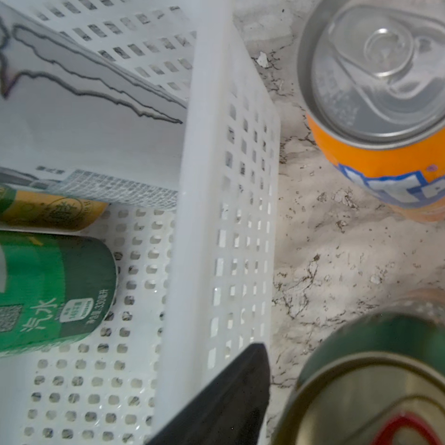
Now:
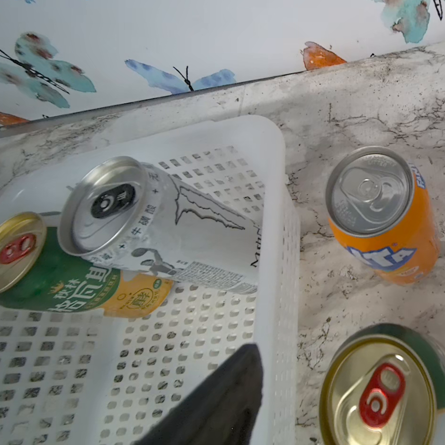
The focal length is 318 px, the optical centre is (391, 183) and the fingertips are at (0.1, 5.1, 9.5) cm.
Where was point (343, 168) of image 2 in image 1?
[340, 7]
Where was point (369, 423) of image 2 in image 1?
out of view
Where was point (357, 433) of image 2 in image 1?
out of view
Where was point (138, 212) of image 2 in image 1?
out of view
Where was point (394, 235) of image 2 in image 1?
[432, 151]
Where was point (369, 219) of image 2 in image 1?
[386, 115]
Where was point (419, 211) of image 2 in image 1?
out of view
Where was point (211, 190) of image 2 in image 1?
[142, 64]
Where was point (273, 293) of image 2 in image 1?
[206, 220]
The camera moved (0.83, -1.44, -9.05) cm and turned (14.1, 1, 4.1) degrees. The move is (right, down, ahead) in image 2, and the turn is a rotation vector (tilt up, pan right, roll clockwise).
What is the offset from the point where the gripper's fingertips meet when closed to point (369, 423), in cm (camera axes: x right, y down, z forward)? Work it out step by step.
In image 1: out of view, so can't triangulate
Depth by eye ≈ 13.9 cm
Right of the camera ≈ -1.0 cm
Down from the camera ≈ 9.8 cm
From the fingertips = (right, down, depth) - fingertips = (-1.0, 9.8, 13.9) - (0.1, 5.1, 9.5) = (-1.1, 4.7, 4.4) cm
If I closed now, would that point be between the fingertips? no
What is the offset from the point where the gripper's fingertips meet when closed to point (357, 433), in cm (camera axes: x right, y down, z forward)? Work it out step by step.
In image 1: out of view, so can't triangulate
Depth by eye ≈ 13.9 cm
Right of the camera ≈ -1.5 cm
Down from the camera ≈ 10.2 cm
From the fingertips = (right, down, depth) - fingertips = (-1.5, 10.2, 13.9) - (0.1, 5.1, 9.5) = (-1.6, 5.1, 4.4) cm
If I closed now, would that point be between the fingertips? no
